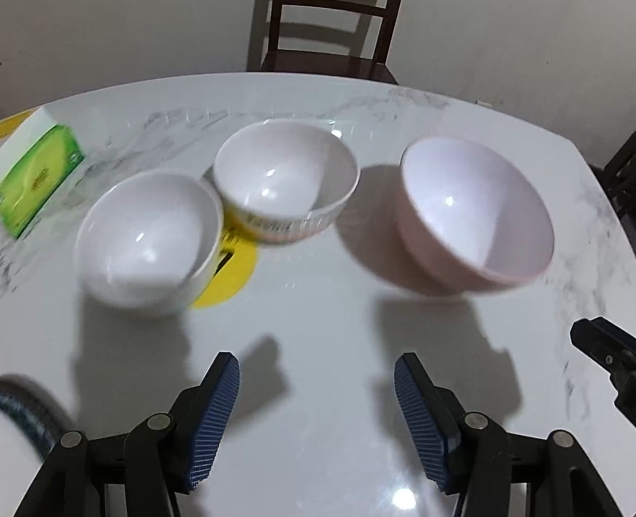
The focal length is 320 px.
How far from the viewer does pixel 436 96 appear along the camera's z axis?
460 millimetres

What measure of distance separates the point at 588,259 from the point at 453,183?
0.262 m

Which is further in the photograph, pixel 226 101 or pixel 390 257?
pixel 226 101

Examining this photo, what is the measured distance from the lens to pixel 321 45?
874 millimetres

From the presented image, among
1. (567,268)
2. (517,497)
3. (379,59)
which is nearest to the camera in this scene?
(517,497)

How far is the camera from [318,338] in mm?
237

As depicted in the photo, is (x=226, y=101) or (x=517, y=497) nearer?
(x=517, y=497)

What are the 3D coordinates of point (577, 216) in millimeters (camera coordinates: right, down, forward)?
(405, -73, 375)

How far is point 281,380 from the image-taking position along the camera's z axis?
0.713ft

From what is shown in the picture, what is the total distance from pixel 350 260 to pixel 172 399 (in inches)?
7.24

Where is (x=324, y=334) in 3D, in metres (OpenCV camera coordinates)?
(0.005, 0.058, 0.240)

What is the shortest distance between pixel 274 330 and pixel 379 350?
83 mm

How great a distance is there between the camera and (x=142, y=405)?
0.191m

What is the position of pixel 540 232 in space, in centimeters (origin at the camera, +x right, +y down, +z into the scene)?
(19.8, -2.6, 23.3)

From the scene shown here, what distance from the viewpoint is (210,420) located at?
0.077 meters

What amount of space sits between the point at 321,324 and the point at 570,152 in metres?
0.636

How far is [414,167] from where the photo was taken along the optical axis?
251mm

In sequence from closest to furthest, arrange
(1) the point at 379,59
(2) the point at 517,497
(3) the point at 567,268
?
(2) the point at 517,497
(3) the point at 567,268
(1) the point at 379,59

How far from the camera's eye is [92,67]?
72.9 cm

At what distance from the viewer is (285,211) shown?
293mm

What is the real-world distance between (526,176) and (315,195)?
1.092 ft

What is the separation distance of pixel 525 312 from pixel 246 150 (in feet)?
1.025

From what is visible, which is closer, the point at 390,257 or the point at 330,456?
the point at 330,456
